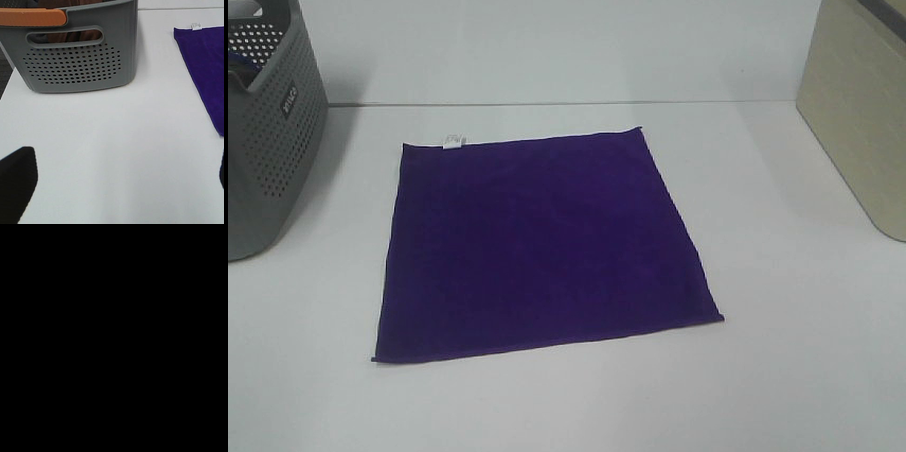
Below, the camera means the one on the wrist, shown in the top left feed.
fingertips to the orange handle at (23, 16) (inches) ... 12
